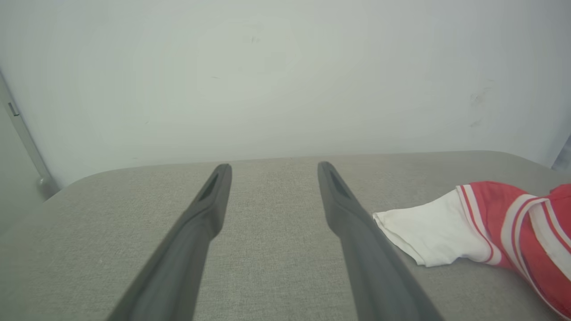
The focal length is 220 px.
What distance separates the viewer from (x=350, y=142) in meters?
0.697

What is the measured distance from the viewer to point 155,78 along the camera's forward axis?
55.4 cm

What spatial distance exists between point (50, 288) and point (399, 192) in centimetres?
47.1

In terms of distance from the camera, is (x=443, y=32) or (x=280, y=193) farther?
(x=443, y=32)

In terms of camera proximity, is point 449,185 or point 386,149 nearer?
point 449,185

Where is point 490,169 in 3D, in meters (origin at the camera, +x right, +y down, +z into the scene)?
(0.446, 0.033, 0.455)

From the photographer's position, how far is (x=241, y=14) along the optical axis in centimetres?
51.8

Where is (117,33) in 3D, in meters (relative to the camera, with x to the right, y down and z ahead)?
(-0.395, -0.288, 0.501)

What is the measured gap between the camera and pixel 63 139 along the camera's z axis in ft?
1.951

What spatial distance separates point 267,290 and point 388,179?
0.295 metres

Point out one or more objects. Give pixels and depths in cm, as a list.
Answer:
- garment [491, 223]: 24.1 cm

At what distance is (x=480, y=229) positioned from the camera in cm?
24.7

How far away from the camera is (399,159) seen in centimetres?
48.7

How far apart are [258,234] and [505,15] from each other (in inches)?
35.26

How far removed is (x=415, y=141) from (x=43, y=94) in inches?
43.08

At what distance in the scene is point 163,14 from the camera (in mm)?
499

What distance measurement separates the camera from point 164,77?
0.556 m

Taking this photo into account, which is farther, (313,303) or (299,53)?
(299,53)
